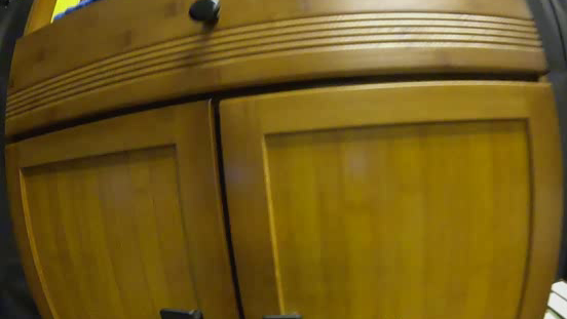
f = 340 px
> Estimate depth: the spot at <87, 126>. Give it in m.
I'd say 0.268 metres.
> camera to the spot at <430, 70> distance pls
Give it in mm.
Estimated at 229 millimetres.
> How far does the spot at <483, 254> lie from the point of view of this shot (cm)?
Depth: 21.5 centimetres.
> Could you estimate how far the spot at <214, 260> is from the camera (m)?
It's 0.251 metres away.
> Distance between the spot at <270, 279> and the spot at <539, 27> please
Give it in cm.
118.6 centimetres
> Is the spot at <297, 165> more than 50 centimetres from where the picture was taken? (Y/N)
N.
